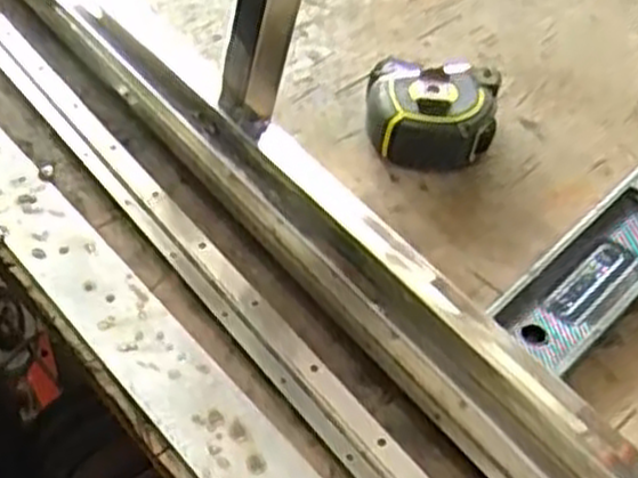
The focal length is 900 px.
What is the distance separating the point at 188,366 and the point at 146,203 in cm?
12.1

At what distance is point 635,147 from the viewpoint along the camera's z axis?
60.3cm

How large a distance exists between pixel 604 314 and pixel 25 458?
0.335m

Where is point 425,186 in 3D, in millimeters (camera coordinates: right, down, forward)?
(59, -30, 559)

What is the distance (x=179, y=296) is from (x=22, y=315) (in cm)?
23.3

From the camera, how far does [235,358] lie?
45.2 cm

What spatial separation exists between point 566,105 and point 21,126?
34.8 centimetres

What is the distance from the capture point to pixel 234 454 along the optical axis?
0.412 metres

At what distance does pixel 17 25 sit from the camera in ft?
2.075

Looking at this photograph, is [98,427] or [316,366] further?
[98,427]

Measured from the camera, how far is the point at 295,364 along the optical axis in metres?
0.450

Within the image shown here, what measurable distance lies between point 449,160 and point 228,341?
187mm

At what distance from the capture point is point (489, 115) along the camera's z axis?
0.562 metres

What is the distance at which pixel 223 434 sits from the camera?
1.374ft

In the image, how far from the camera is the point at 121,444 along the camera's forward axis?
1.781ft

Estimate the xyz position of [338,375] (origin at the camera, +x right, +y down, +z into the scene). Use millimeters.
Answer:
(8, 68, 450)

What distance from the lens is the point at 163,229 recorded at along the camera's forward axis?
20.01 inches

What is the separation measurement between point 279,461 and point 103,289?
0.134m

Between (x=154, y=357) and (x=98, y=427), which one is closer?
(x=154, y=357)

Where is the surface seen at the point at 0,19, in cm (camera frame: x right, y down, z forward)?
(-22.8, -15.9, 62.8)
